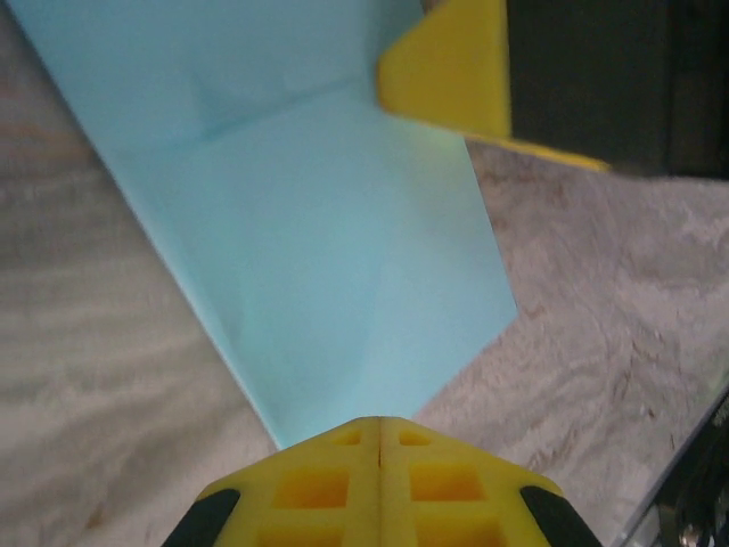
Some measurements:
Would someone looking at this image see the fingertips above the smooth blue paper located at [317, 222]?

no

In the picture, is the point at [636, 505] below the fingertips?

yes

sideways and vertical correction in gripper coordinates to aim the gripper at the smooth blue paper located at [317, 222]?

left 0.015 meters, up 0.034 meters

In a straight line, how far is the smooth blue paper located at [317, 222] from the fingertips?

0.055 meters

